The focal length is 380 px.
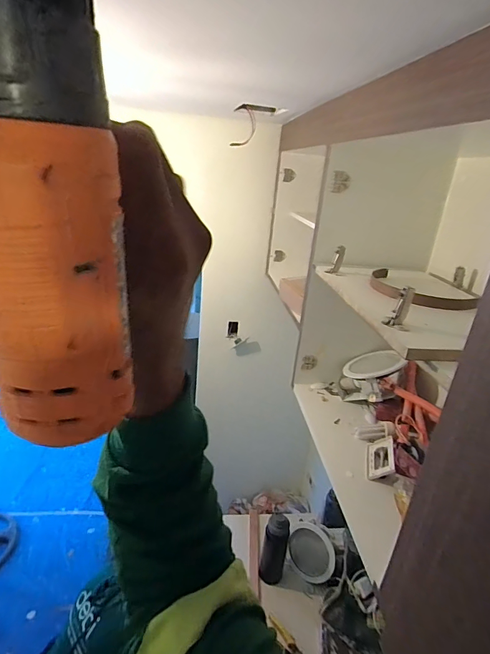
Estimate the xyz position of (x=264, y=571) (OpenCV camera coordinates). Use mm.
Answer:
(65, 812, 1251)

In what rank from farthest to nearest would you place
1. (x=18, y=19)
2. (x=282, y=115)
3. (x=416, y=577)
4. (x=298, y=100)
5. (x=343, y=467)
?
(x=282, y=115), (x=298, y=100), (x=343, y=467), (x=416, y=577), (x=18, y=19)

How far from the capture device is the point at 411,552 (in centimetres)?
51.3

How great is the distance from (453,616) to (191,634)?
1.085ft

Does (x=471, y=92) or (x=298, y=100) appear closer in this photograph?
(x=471, y=92)

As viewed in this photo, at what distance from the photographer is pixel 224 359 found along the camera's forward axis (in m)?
2.598

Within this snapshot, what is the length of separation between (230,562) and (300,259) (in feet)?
4.797

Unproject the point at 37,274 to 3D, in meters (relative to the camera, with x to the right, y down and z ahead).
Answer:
(-0.059, -0.015, 0.107)

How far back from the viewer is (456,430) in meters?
0.419

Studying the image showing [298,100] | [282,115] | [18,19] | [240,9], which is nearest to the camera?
[18,19]

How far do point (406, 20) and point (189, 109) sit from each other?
2.391ft

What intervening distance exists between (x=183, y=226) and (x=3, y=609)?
2552mm

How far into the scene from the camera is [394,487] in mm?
813

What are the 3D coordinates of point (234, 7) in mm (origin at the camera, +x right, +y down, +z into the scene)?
(-31, -897, 1055)

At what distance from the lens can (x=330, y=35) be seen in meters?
1.020

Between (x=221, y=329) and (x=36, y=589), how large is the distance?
5.679ft

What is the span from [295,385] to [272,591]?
2.166ft

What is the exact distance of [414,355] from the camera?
1.945ft

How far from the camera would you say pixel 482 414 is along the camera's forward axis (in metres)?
0.378

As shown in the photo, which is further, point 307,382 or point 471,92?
point 307,382

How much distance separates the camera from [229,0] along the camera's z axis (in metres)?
1.048

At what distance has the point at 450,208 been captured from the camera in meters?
1.026
